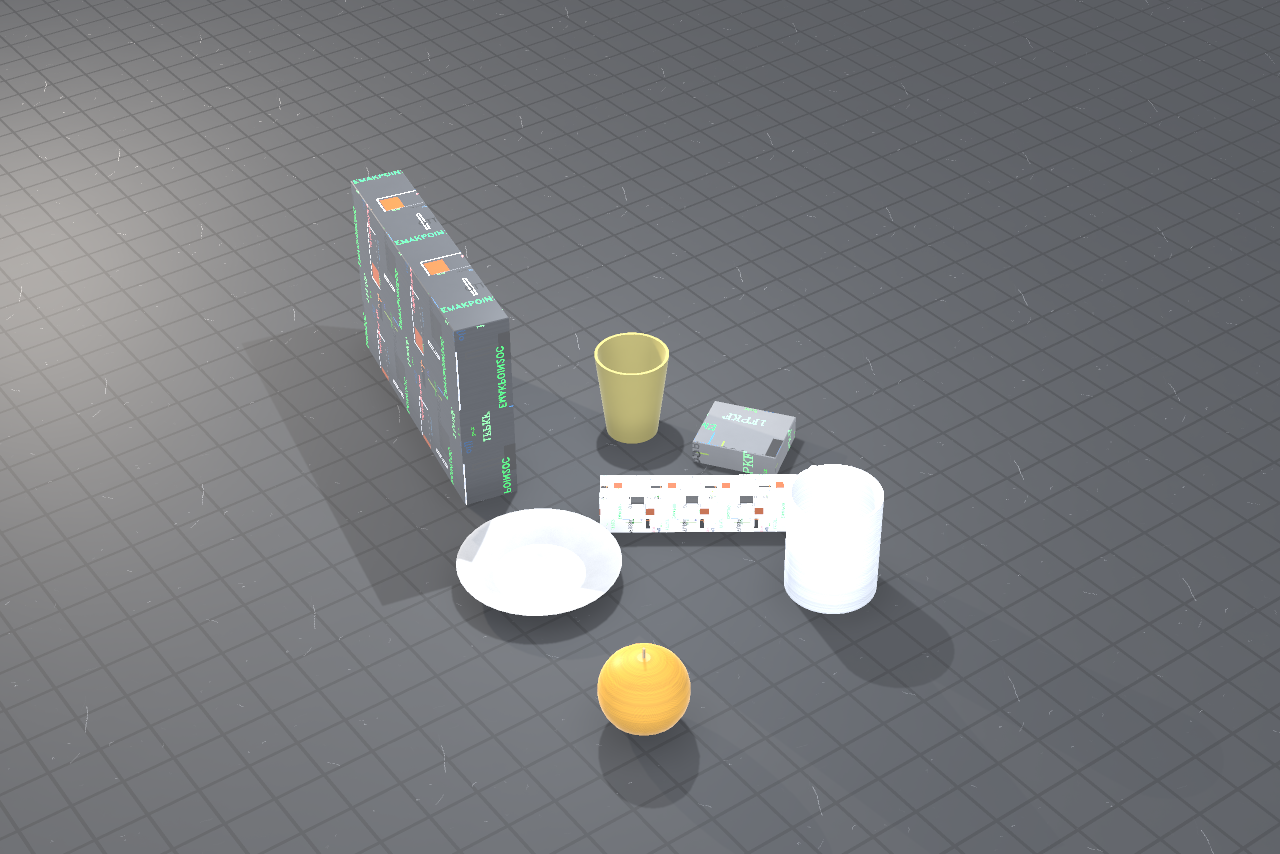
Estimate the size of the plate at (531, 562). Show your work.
Actual size ~ 15.6 cm
Edges: (456, 562), (621, 562)
Size in pixels = 621 - 456 = 165 px
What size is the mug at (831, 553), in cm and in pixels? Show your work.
Actual size ~ 13.9 cm
Edges: (827, 613), (838, 464)
Size in pixels = sqrt((838 - 827)**2 + (613 - 464)**2) = 149 px
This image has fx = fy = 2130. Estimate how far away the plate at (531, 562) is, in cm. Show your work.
Depth = focal length * actual size / size in pixels = 2130 * 15.6 / 165 = 201.4 cm
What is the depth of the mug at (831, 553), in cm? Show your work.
Depth = focal length * actual size / size in pixels = 2130 * 13.9 / 149 = 198.7 cm
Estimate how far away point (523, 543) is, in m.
2.056
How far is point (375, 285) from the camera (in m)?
2.227
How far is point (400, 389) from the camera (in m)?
2.242
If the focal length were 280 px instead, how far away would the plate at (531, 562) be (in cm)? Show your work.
Depth = focal length * actual size / size in pixels = 280 * 15.6 / 165 = 26.5 cm
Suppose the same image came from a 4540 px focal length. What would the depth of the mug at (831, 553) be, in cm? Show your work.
Depth = focal length * actual size / size in pixels = 4540 * 13.9 / 149 = 423.5 cm
